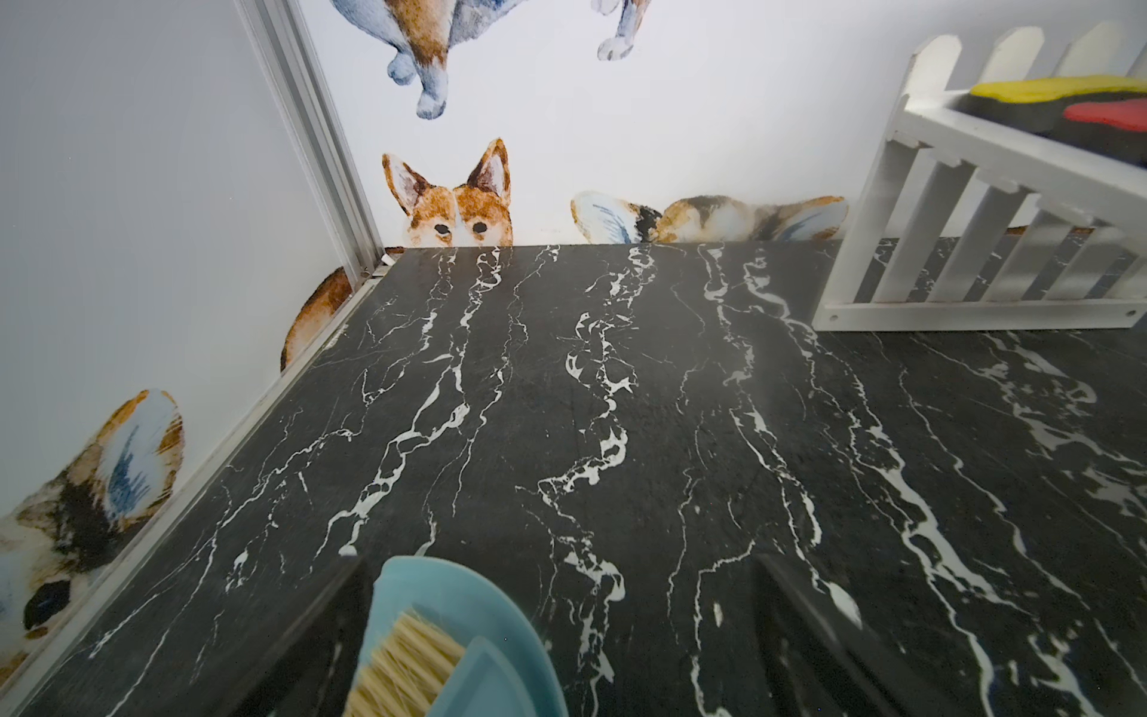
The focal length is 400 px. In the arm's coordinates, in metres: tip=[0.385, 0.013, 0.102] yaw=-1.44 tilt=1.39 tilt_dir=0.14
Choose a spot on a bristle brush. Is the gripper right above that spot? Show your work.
Bristle brush: pixel (403, 658)
Going straight down, the gripper lands at: (576, 703)
Offset right in the image ≈ -0.069 m
Offset up in the image ≈ 0.012 m
Image right, in the arm's axes = (cos(yaw), sin(yaw)) = (cos(-1.44), sin(-1.44)) = (0.130, -0.991)
Image up, in the arm's axes = (-sin(yaw), cos(yaw)) = (0.991, 0.130)
Move = offset right * image right + offset up * image up = -0.069 * (0.130, -0.991) + 0.012 * (0.991, 0.130) = (0.003, 0.070) m
New position = tip + move = (0.385, 0.013) + (0.003, 0.070) = (0.388, 0.083) m
Distance to move = sqrt(0.003^2 + 0.070^2) = 0.070 m
Lined up (within 0.02 m)? 0.070 >= 0.02, so no
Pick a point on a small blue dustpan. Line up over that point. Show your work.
Small blue dustpan: pixel (472, 620)
Going straight down, the gripper lands at: (576, 703)
Offset right in the image ≈ -0.042 m
Offset up in the image ≈ 0.023 m
Image right, in the arm's axes = (cos(yaw), sin(yaw)) = (cos(-1.44), sin(-1.44)) = (0.130, -0.991)
Image up, in the arm's axes = (-sin(yaw), cos(yaw)) = (0.991, 0.130)
Move = offset right * image right + offset up * image up = -0.042 * (0.130, -0.991) + 0.023 * (0.991, 0.130) = (0.017, 0.045) m
New position = tip + move = (0.385, 0.013) + (0.017, 0.045) = (0.402, 0.058) m
Distance to move = sqrt(0.017^2 + 0.045^2) = 0.048 m
Already lined up (within 0.02 m)? 0.048 >= 0.02, so no
